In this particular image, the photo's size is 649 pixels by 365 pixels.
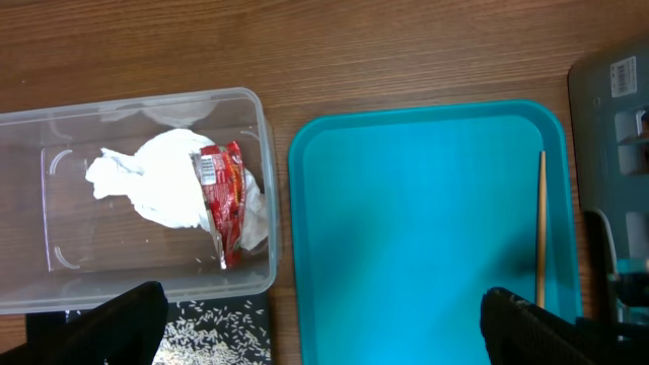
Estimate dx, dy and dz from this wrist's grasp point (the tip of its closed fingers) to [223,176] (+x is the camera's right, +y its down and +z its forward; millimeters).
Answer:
(-109, -41, 260)

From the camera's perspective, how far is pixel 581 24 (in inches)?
14.89

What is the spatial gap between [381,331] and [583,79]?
35.3 centimetres

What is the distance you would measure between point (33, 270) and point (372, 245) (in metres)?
0.411

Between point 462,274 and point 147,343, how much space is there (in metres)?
0.356

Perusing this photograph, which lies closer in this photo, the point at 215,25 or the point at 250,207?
the point at 250,207

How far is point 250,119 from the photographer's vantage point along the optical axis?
37.8 centimetres

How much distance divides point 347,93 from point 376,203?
5.26 inches

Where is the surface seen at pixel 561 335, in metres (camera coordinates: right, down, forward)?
(0.048, 0.031, 0.066)

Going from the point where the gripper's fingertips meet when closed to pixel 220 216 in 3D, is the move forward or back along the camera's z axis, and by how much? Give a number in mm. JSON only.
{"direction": "forward", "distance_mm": 262}

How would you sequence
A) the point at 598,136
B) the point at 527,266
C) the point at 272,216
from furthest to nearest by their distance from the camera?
1. the point at 527,266
2. the point at 598,136
3. the point at 272,216

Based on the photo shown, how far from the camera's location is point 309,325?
377mm

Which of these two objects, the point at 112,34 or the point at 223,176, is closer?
the point at 223,176

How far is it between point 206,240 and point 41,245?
210mm

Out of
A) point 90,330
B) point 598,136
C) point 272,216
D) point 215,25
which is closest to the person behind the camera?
point 90,330

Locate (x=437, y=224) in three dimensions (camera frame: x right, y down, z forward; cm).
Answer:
(12.8, 4.7, 37.6)

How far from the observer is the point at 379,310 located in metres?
0.376

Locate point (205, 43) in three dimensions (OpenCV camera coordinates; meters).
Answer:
(-0.148, -0.173, 0.404)

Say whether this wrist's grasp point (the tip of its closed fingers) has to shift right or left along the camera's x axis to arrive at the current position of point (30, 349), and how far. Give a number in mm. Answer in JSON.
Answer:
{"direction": "left", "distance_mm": 51}

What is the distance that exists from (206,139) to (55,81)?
223 millimetres

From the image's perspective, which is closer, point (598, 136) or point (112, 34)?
point (598, 136)

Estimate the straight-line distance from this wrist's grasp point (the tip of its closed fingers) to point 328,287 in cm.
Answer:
29.8

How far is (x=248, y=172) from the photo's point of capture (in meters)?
0.367

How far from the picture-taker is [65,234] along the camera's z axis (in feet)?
1.327

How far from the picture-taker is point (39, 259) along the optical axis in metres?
0.401

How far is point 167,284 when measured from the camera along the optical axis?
1.082 feet

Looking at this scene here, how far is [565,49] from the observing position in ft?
1.241
